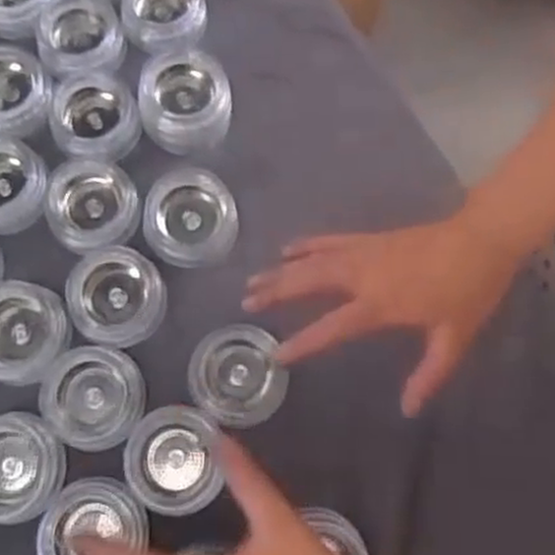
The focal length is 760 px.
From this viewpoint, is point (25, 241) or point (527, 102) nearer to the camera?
point (25, 241)

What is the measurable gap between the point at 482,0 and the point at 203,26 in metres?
0.882

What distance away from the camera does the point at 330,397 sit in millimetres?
518

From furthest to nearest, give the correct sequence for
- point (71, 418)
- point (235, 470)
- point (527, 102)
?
point (527, 102) > point (71, 418) > point (235, 470)

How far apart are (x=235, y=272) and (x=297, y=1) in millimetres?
212

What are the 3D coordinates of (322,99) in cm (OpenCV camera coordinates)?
(3.3, -13.0, 54.8)

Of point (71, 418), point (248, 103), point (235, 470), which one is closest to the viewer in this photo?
point (235, 470)

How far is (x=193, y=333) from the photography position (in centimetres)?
52.1

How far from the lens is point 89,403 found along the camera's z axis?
1.634ft

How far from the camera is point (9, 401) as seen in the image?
20.12 inches

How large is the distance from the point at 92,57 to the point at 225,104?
102 mm

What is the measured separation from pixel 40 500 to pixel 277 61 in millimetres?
339

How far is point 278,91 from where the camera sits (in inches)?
21.60

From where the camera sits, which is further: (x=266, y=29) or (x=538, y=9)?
(x=538, y=9)

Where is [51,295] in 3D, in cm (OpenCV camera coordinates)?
(-15.0, 1.2, 50.2)

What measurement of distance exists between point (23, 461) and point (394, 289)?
9.95 inches

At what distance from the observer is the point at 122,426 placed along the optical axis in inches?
19.62

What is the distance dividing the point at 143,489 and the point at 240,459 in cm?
10.4

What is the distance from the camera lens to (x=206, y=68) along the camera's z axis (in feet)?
1.711

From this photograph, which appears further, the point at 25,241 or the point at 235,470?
the point at 25,241

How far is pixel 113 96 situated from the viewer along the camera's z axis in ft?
1.747

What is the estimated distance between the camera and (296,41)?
1.820ft

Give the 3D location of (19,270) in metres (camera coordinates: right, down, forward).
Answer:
(-0.174, -0.005, 0.506)
